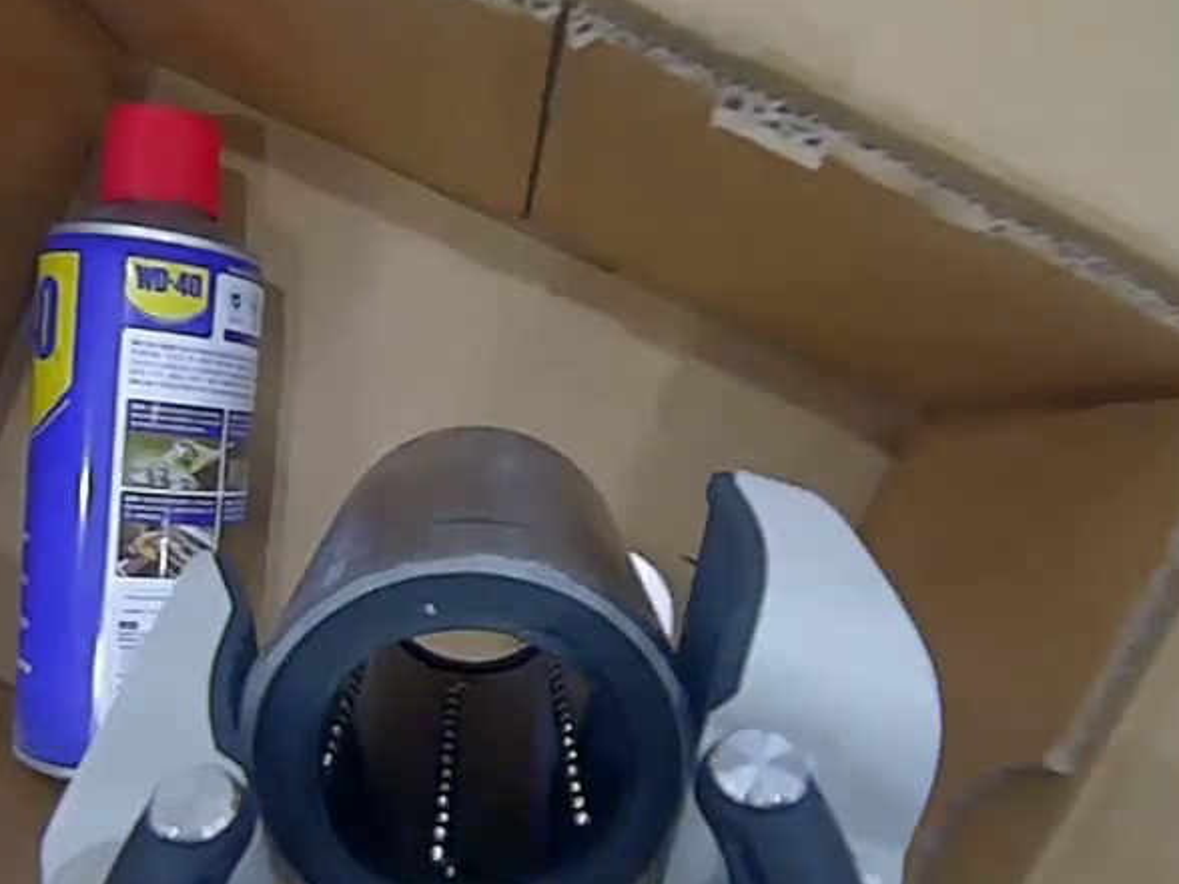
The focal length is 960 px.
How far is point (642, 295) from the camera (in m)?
0.325
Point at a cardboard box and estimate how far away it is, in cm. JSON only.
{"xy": [891, 25], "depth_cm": 16.4}
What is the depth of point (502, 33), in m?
0.187
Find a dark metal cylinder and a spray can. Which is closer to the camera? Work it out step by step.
Dark metal cylinder: pixel (462, 700), depth ~ 14.4 cm
Spray can: pixel (141, 317), depth ~ 25.9 cm
Compare the depths: 14.4 < 25.9
Closer to the camera: dark metal cylinder
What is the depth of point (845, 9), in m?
0.164
